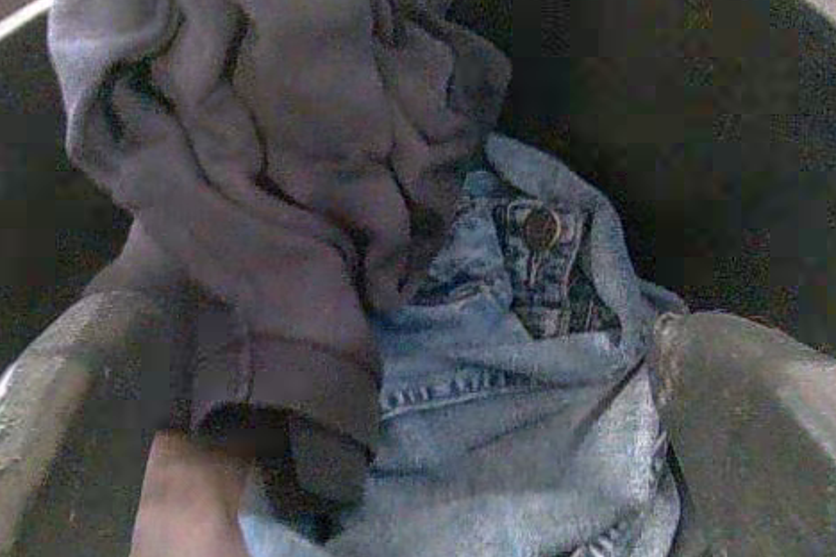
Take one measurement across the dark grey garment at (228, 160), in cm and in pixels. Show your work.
Real span ≈ 15.3 cm
Edge pixels: (89, 173), (480, 137)
Apparent span = √((480 - 89)² + (173 - 137)²) = 393 px
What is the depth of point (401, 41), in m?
0.266
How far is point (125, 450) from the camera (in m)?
0.083
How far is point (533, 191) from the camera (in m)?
0.359
